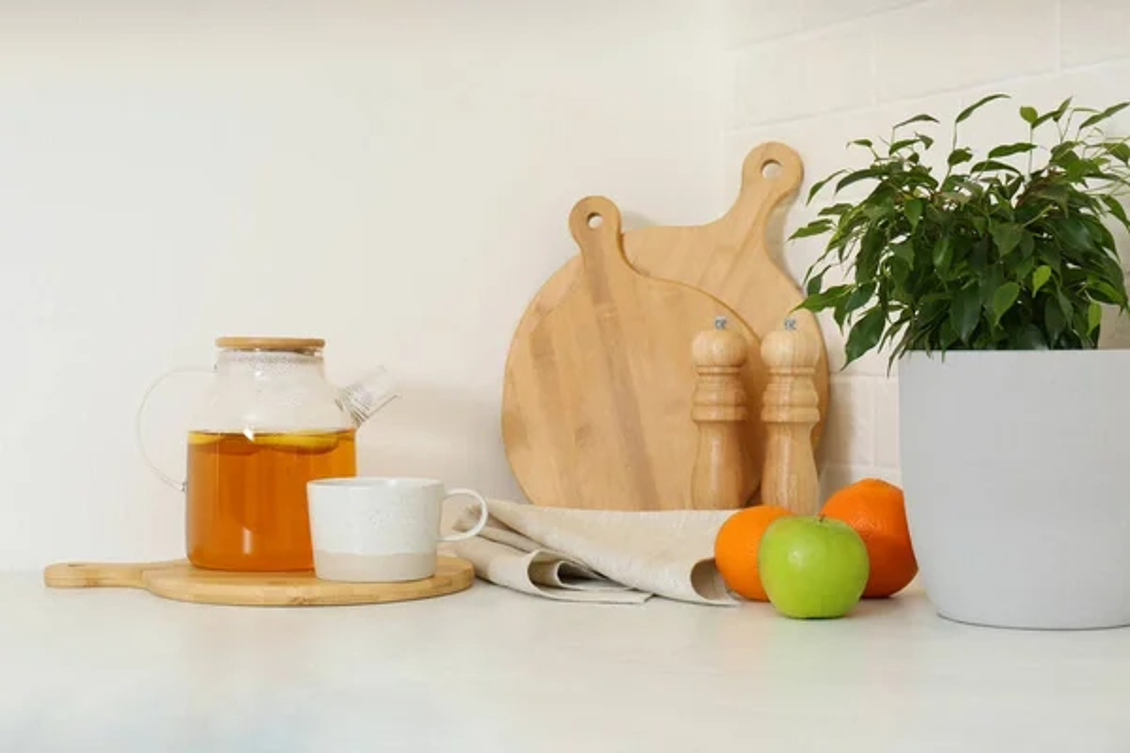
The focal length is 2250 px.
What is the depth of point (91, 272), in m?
1.779
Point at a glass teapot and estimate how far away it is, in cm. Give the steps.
Location: (266, 450)
Edges: (215, 569), (315, 339)
Span in pixels = √((315 − 215)² + (569 − 339)²) = 251 px
Real span ≈ 18.6 cm
Distance from the camera = focal length × real span / span in pixels = 2250 × 18.6 / 251 = 166.7 cm
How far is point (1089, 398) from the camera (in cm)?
144.9
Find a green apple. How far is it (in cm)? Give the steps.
Location: (812, 567)
Edges: (761, 544), (861, 588)
Span in pixels = √((861 − 761)² + (588 − 544)²) = 109 px
Real span ≈ 7.4 cm
Distance from the camera = focal length × real span / span in pixels = 2250 × 7.4 / 109 = 152.8 cm
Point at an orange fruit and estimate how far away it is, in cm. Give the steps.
Location: (878, 531)
Edges: (857, 482), (901, 590)
Span in pixels = √((901 − 857)² + (590 − 482)²) = 117 px
Real span ≈ 8.3 cm
Distance from the camera = focal length × real span / span in pixels = 2250 × 8.3 / 117 = 159.6 cm
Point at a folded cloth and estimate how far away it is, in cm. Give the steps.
Location: (596, 554)
Edges: (445, 546), (712, 561)
Span in pixels = √((712 − 445)² + (561 − 546)²) = 267 px
Real span ≈ 19.9 cm
Distance from the camera = focal length × real span / span in pixels = 2250 × 19.9 / 267 = 167.7 cm
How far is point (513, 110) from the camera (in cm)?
193.3
